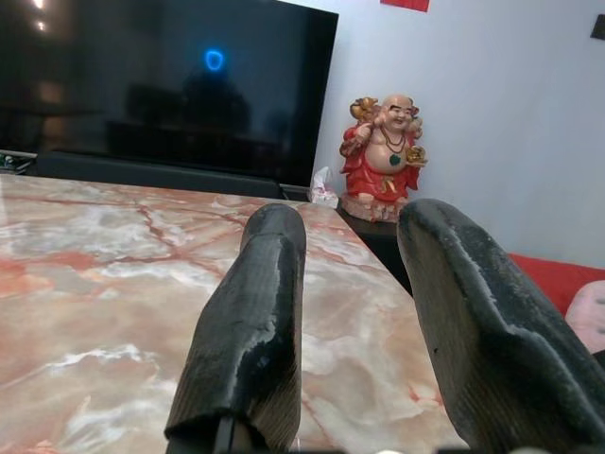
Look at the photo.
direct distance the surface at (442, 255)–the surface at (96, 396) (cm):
28.8
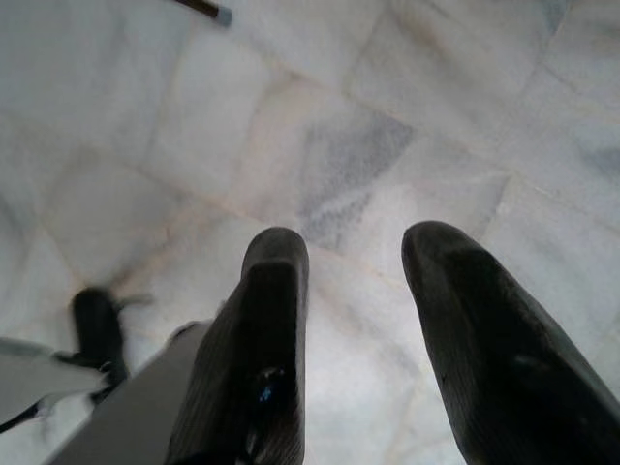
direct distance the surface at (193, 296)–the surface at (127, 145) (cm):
26.9
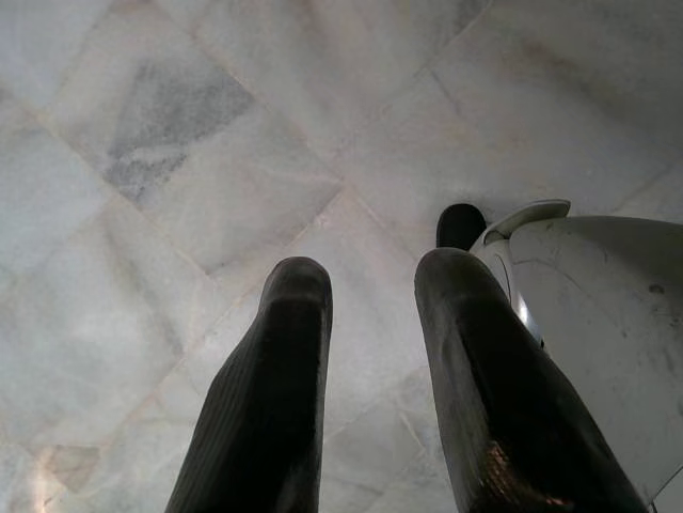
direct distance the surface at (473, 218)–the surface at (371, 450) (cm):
38.4
